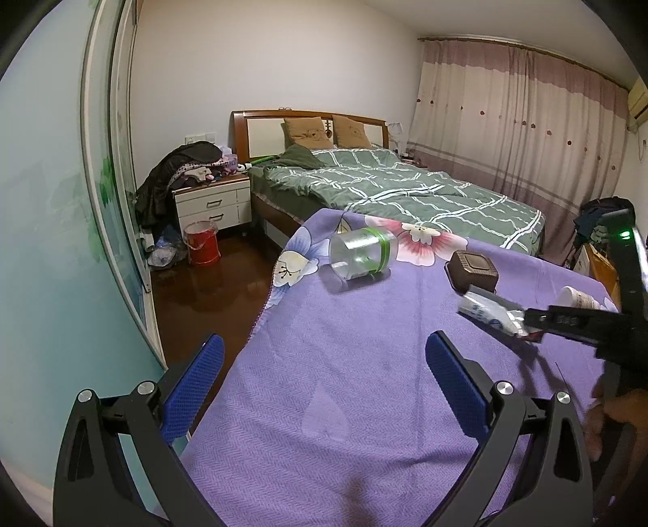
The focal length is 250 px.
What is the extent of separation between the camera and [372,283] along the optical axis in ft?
0.949

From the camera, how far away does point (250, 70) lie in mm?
1659

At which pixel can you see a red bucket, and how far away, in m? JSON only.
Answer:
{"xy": [201, 247], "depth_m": 1.582}

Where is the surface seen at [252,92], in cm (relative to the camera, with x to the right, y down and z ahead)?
(-63.5, -158.7, 179.1)

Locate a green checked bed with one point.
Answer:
(389,187)

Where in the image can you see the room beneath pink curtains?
(523,134)

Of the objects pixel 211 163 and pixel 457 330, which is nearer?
pixel 457 330

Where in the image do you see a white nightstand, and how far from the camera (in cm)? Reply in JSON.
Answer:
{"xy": [213, 203], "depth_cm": 169.1}

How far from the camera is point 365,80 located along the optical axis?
2.329m

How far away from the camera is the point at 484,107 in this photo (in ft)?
7.098

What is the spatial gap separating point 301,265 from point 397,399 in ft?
0.756

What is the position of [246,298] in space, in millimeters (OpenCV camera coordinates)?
(-444, 183, 1420)

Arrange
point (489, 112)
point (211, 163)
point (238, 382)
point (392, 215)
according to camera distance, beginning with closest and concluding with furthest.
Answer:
point (238, 382) < point (392, 215) < point (211, 163) < point (489, 112)

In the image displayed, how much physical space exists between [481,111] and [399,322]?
3.441 m

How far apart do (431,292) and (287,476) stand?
0.249 m

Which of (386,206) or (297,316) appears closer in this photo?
(297,316)

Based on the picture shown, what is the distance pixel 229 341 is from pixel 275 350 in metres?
1.082

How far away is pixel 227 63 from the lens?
4.936 ft

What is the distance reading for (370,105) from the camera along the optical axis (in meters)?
2.555

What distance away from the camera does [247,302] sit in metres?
1.398

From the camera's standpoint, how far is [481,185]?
258.2cm
